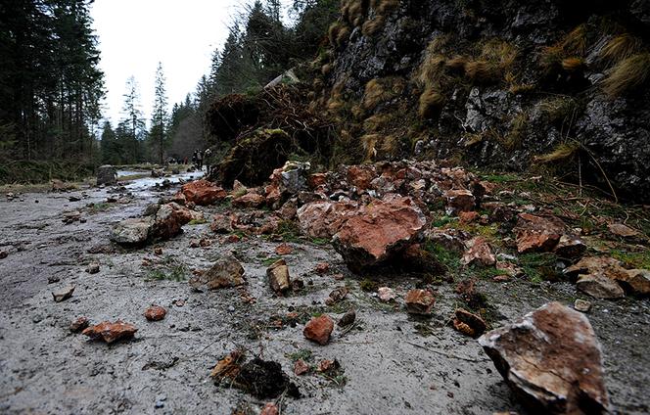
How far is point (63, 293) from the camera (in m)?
1.851
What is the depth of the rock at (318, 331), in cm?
147.9
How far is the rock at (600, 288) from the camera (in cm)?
185.1
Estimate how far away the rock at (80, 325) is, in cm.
152.8
